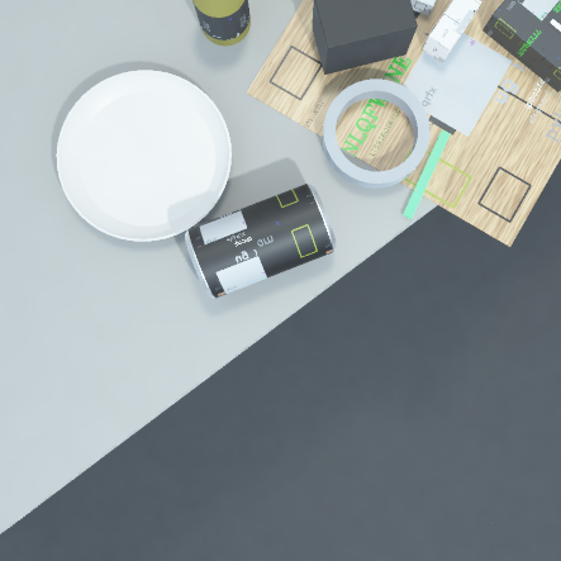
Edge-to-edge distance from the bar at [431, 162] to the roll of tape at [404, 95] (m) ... 0.006
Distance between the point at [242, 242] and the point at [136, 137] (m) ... 0.161
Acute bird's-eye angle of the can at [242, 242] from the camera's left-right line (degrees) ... 21
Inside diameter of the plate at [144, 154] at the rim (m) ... 0.156
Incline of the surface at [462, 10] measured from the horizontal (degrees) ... 0
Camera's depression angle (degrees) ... 86
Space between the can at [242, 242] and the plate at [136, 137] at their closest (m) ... 0.006
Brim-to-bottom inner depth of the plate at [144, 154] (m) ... 0.014
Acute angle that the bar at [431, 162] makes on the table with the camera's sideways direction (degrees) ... 65
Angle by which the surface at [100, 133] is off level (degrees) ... 0
